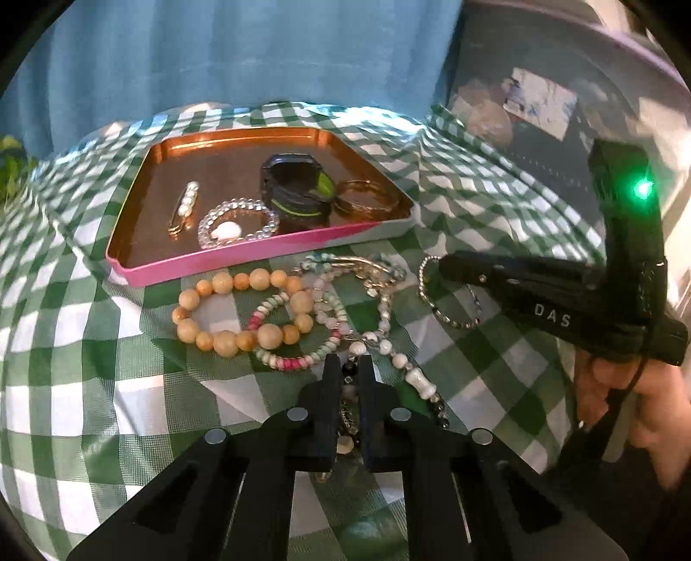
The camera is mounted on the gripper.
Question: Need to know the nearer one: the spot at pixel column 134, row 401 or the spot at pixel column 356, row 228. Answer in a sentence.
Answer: Comparing how far the spot at pixel column 134, row 401 and the spot at pixel column 356, row 228 are from the camera, the nearer is the spot at pixel column 134, row 401.

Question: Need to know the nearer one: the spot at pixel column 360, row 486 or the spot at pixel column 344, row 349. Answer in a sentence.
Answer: Comparing how far the spot at pixel column 360, row 486 and the spot at pixel column 344, row 349 are from the camera, the nearer is the spot at pixel column 360, row 486.

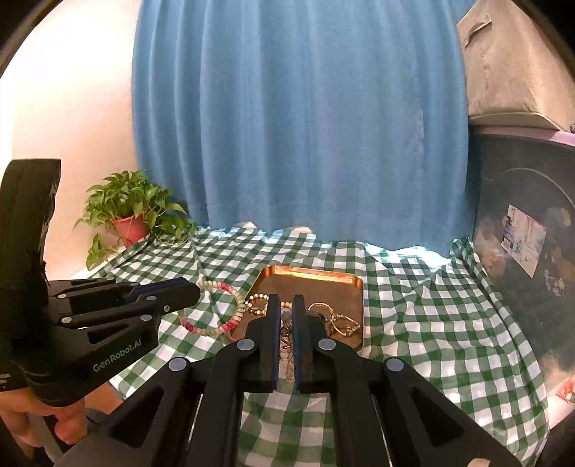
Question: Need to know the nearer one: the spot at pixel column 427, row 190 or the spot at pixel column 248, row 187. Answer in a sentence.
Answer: Comparing how far the spot at pixel column 427, row 190 and the spot at pixel column 248, row 187 are from the camera, the nearer is the spot at pixel column 427, row 190.

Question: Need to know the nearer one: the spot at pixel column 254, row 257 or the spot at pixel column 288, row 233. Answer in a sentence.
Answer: Comparing how far the spot at pixel column 254, row 257 and the spot at pixel column 288, row 233 are from the camera, the nearer is the spot at pixel column 254, row 257.

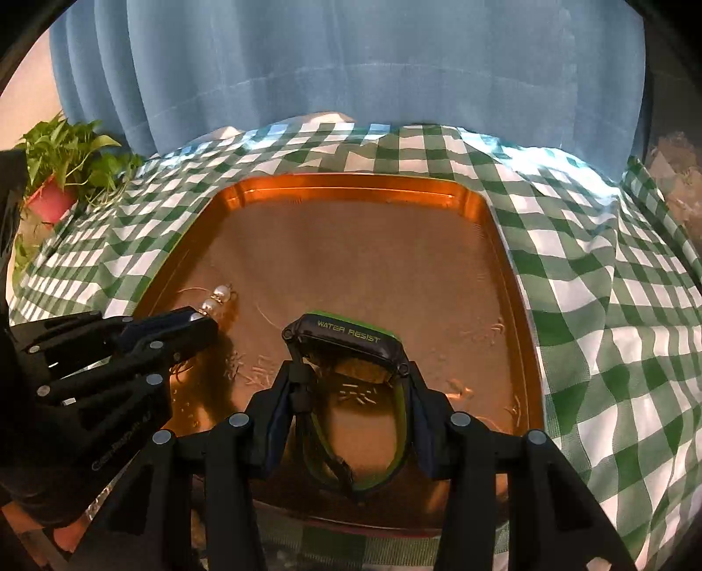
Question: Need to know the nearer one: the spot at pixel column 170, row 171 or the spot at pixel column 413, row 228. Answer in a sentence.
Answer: Comparing how far the spot at pixel column 170, row 171 and the spot at pixel column 413, row 228 are from the camera, the nearer is the spot at pixel column 413, row 228.

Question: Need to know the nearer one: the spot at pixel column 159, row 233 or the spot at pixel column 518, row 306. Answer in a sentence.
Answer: Comparing how far the spot at pixel column 159, row 233 and the spot at pixel column 518, row 306 are from the camera, the nearer is the spot at pixel column 518, row 306.

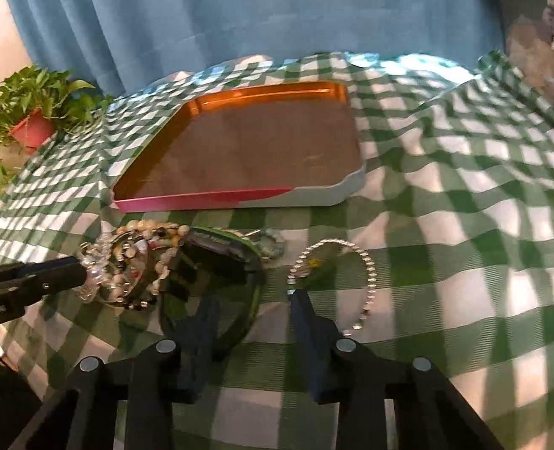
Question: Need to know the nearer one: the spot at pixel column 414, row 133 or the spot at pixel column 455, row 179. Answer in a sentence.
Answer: Comparing how far the spot at pixel column 414, row 133 and the spot at pixel column 455, row 179 are from the camera, the nearer is the spot at pixel column 455, row 179.

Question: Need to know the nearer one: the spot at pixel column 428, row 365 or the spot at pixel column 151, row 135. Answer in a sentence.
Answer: Comparing how far the spot at pixel column 428, row 365 and the spot at pixel column 151, row 135 are from the camera, the nearer is the spot at pixel column 428, row 365.

